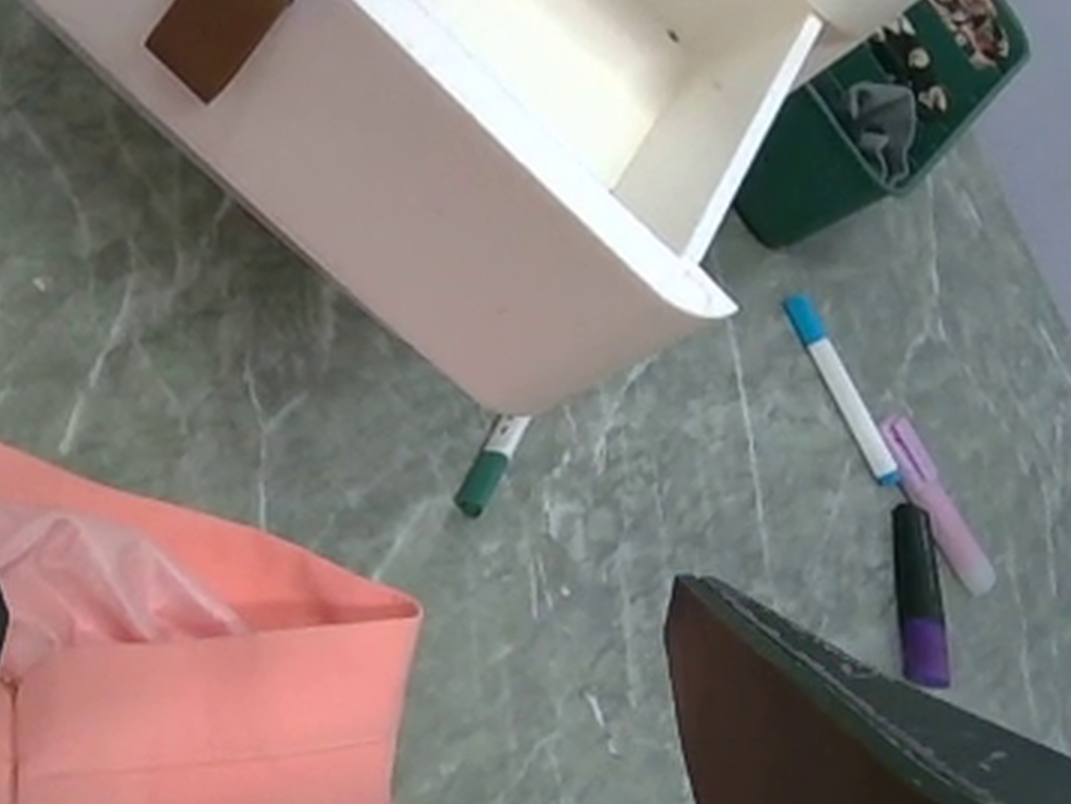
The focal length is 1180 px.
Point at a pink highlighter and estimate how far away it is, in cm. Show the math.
Location: (925, 487)
Opposite edges: (888, 422), (984, 592)
Span in the image = √((984 - 888)² + (592 - 422)²) = 195 px
Physical span ≈ 11.7 cm
Distance from the camera = focal length · physical span / span in the image = 1180 · 11.7 / 195 = 70.8 cm
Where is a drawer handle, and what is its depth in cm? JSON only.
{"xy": [223, 13], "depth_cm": 26.3}
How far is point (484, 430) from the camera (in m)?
0.53
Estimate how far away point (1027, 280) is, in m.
0.88
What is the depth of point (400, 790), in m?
0.45
